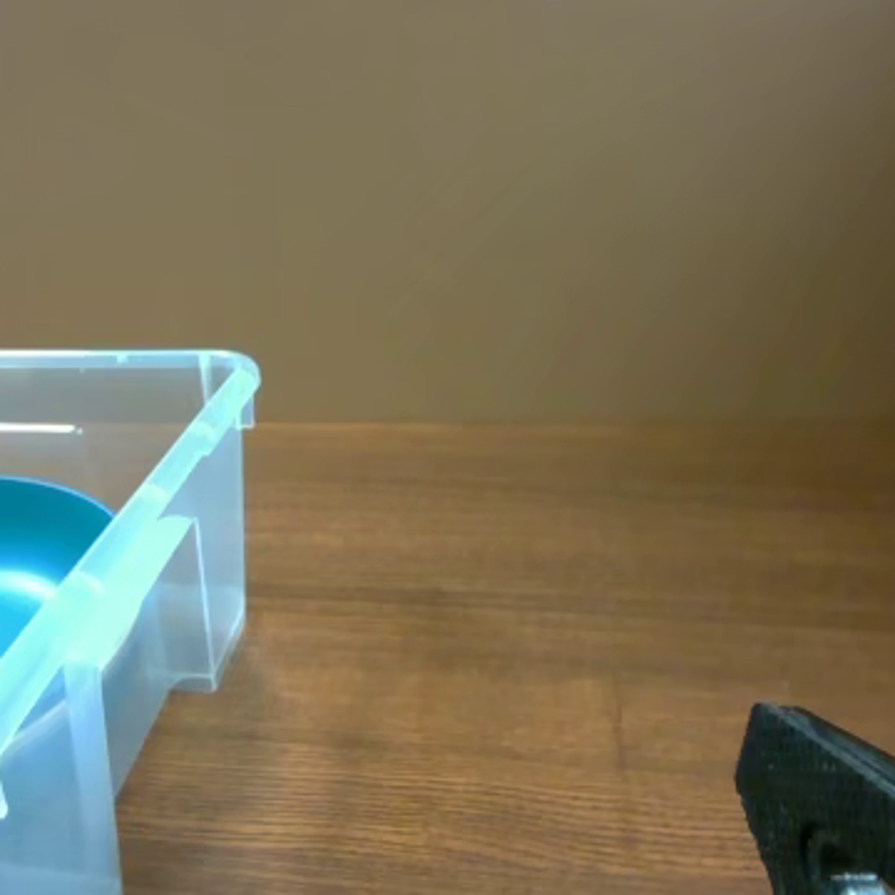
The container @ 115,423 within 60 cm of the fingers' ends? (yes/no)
yes
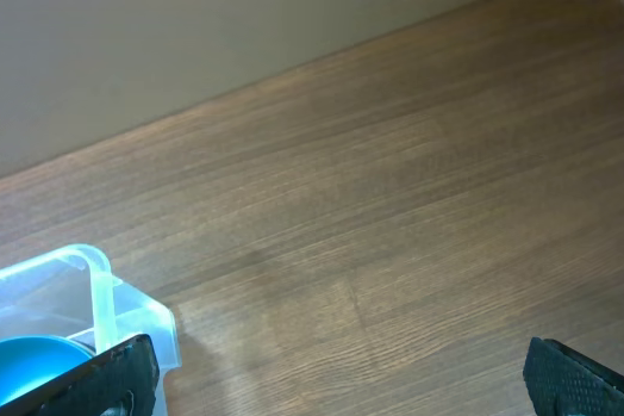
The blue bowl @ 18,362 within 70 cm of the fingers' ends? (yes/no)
yes
